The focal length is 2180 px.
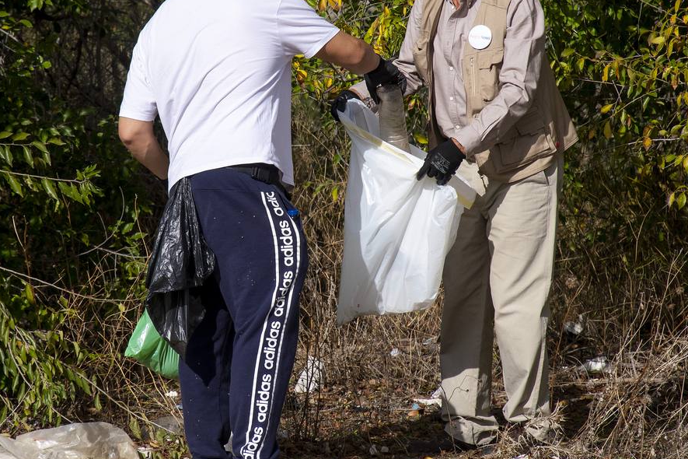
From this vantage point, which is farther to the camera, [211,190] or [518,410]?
[518,410]

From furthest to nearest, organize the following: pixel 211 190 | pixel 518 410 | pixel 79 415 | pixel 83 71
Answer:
pixel 83 71
pixel 79 415
pixel 518 410
pixel 211 190

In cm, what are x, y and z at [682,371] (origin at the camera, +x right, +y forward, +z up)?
(154, 991, -64)

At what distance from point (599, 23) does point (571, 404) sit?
70.0 inches

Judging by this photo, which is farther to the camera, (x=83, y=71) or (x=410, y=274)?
(x=83, y=71)

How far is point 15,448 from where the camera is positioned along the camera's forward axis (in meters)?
8.81

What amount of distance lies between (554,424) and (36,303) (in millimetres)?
2432

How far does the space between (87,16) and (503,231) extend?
4612 millimetres

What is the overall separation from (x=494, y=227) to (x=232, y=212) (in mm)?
1565

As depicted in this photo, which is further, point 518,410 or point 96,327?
point 96,327

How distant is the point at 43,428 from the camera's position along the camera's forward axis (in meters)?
9.64

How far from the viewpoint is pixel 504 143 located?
27.0 ft

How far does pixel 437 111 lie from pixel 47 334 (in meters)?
1.91

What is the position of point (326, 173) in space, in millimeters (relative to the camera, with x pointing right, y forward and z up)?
(-97, 12371, 316)

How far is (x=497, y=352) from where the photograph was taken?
35.1ft

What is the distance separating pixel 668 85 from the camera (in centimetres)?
975

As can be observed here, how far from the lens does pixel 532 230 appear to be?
828 centimetres

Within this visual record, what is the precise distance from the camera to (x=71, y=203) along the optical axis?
1044 cm

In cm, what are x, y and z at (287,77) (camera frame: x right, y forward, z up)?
(-19, 737, 52)

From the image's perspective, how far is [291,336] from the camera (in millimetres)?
7233

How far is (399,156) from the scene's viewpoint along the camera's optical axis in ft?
26.7

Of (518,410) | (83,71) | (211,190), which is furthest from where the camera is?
(83,71)

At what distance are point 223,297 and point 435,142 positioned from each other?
1588 mm
